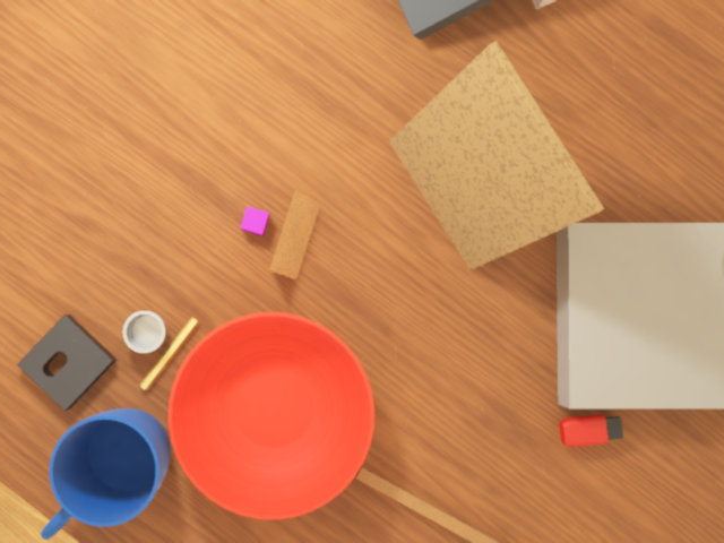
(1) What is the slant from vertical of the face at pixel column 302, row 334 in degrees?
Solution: 34 deg
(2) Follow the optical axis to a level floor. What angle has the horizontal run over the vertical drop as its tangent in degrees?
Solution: 4 deg
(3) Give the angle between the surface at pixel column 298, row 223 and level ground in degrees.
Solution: 62 deg
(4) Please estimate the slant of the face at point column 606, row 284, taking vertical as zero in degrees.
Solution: 90 deg
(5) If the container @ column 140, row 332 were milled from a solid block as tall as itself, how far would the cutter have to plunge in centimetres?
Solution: 2.0 centimeters
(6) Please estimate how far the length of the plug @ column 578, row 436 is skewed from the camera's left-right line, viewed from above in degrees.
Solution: 6 deg
